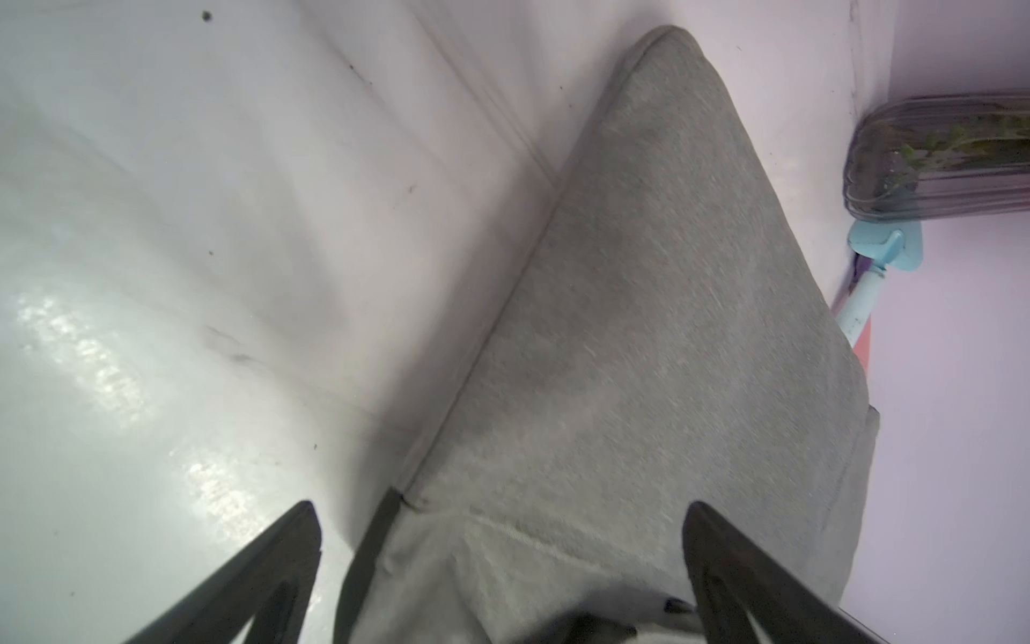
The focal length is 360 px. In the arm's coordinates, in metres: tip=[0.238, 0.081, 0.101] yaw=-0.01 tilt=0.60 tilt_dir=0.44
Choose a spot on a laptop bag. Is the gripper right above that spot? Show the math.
Laptop bag: at (641, 363)
Going straight down, the gripper lands at: (415, 401)
Gap right in the picture ≈ 0.088 m
Gap up in the picture ≈ 0.016 m
Picture right, in the arm's axes = (cos(yaw), sin(yaw)) = (cos(-0.01), sin(-0.01)) = (1.000, -0.010)
Picture up, in the arm's axes = (-sin(yaw), cos(yaw)) = (0.010, 1.000)
Move = gap right × picture right + gap up × picture up = 0.088 × (1.000, -0.010) + 0.016 × (0.010, 1.000) = (0.088, 0.015) m
Target = tip + move = (0.238, 0.081) + (0.088, 0.015) = (0.326, 0.096) m
Length of the move = √(0.088² + 0.015²) = 0.089 m
Lined up (within 0.02 m)? 0.089 ≥ 0.02, so no
